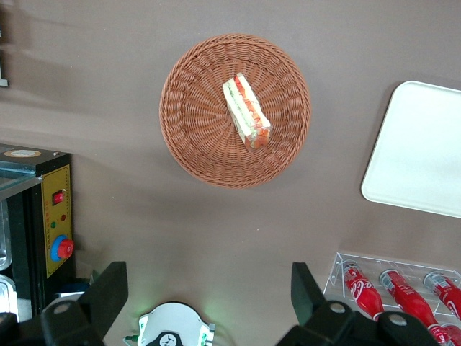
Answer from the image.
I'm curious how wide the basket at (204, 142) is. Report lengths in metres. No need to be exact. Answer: It measures about 0.29 m.
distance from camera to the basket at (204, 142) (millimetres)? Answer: About 601 mm.
